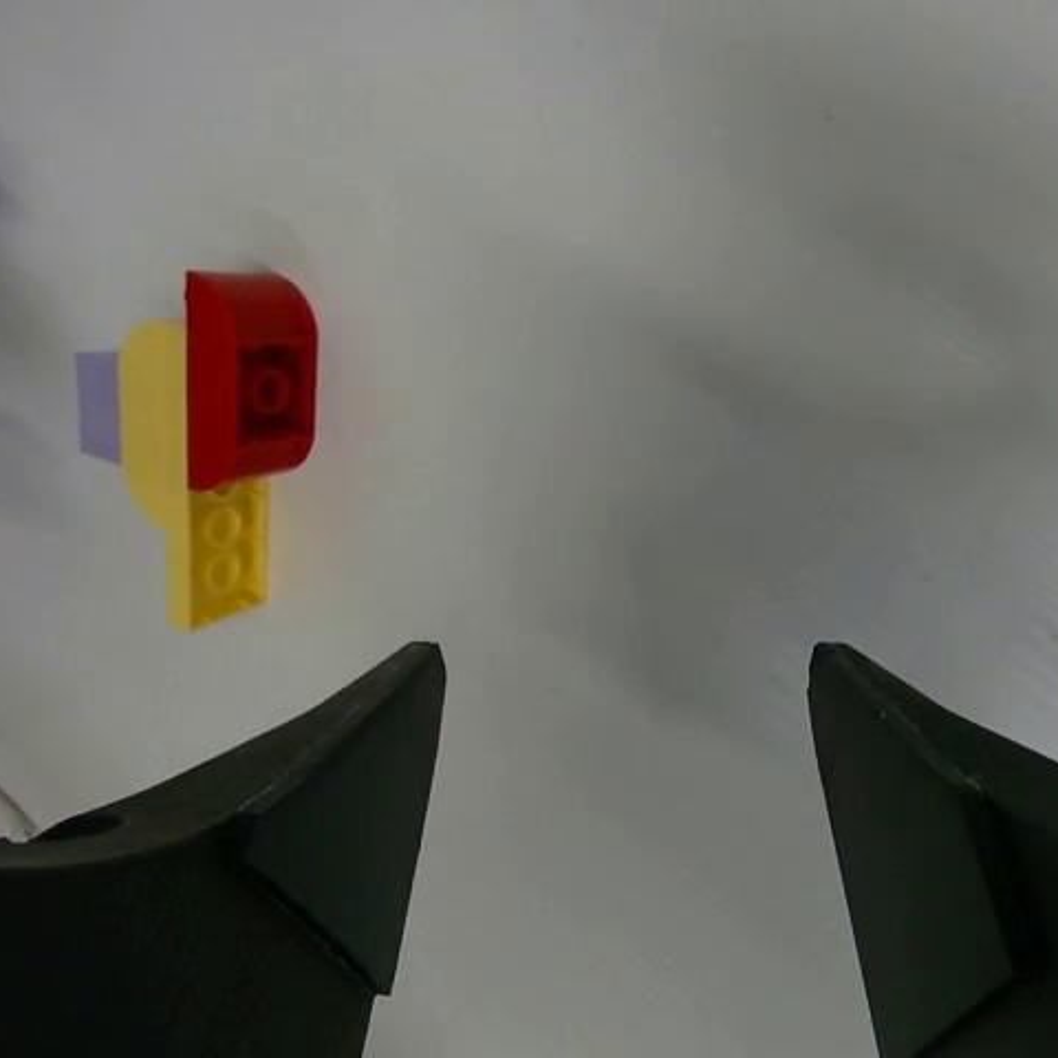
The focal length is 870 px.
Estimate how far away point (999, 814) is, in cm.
7.6
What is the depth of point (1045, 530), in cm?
18.8
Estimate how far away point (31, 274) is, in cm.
30.8
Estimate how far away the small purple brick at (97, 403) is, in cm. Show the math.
Real span ~ 3.2 cm
Endpoints: (96, 353), (99, 456)
Span in pixels = sqrt((99 - 96)**2 + (456 - 353)**2) = 103 px
Distance = focal length * real span / span in pixels = 870 * 3.2 / 103 = 27.0 cm
